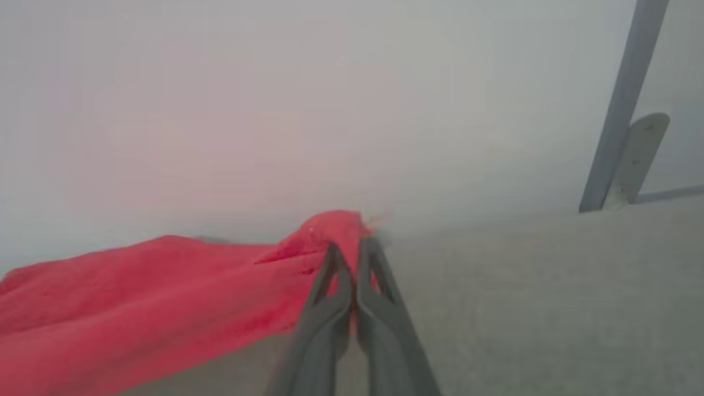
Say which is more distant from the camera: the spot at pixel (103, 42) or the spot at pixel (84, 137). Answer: the spot at pixel (84, 137)
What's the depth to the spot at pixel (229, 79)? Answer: about 32.2cm
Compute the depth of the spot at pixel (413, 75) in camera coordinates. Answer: about 33.0cm
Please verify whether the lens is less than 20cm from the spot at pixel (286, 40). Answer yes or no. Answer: no
